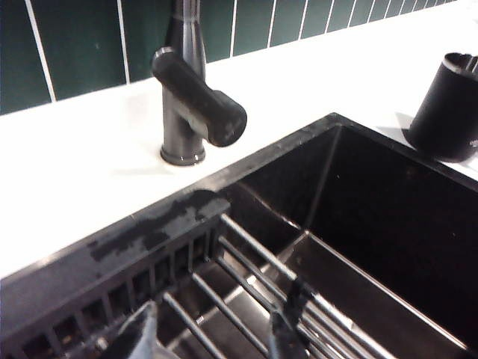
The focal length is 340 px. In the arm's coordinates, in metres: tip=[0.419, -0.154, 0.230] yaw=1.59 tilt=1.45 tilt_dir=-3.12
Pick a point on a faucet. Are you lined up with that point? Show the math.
Faucet: at (198, 112)
Going straight down, the gripper lands: below the image
Gap right in the image ≈ -0.029 m
Gap up in the image ≈ 0.186 m
Image right, in the arm's axes = (cos(yaw), sin(yaw)) = (cos(1.59), sin(1.59)) = (-0.019, 1.000)
Image up, in the arm's axes = (-sin(yaw), cos(yaw)) = (-1.000, -0.019)
Move = gap right · image right + gap up · image up = -0.029 · (-0.019, 1.000) + 0.186 · (-1.000, -0.019) = (-0.185, -0.033) m
New position = tip + move = (0.419, -0.154) + (-0.185, -0.033) = (0.234, -0.187) m
Distance to move = √((-0.185)² + (-0.033)²) = 0.188 m
Lined up (within 0.02 m)? 0.188 ≥ 0.02, so no
